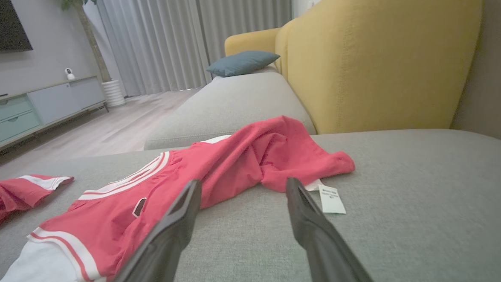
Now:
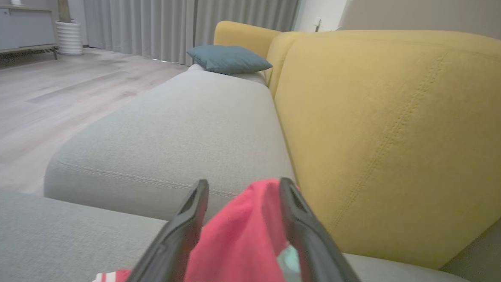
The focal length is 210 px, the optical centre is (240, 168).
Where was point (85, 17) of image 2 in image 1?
[120, 74]
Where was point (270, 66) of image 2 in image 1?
[278, 56]
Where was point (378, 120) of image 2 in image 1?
[336, 40]
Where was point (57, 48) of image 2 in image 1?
[106, 103]
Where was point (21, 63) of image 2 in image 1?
[85, 122]
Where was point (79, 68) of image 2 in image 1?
[128, 113]
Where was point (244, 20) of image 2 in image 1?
[247, 30]
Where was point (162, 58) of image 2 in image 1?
[187, 87]
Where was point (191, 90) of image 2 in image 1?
[218, 88]
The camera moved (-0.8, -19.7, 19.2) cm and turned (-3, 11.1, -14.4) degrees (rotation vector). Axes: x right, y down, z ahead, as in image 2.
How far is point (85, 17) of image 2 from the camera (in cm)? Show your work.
In image 1: (120, 74)
Lens distortion: too large to triangulate
Depth ≈ 297.4 cm
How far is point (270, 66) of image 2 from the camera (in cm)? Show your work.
In image 1: (278, 56)
Lens distortion: small
Without the rotation = (278, 56) rotated by (3, -11.1, 14.4) degrees = (266, 53)
Disparity in y = 53 − 66 = -13 px
Pixels from centre = 53 − 168 = -115 px
Depth = (focal length × move down − pixels from centre × move ahead) ÷ disparity = (210 × (-19.7) − (-115) × 19.2) ÷ (-13) = (-4137 − (-2208)) ÷ (-13) = -1929 ÷ (-13) = 148.4 cm
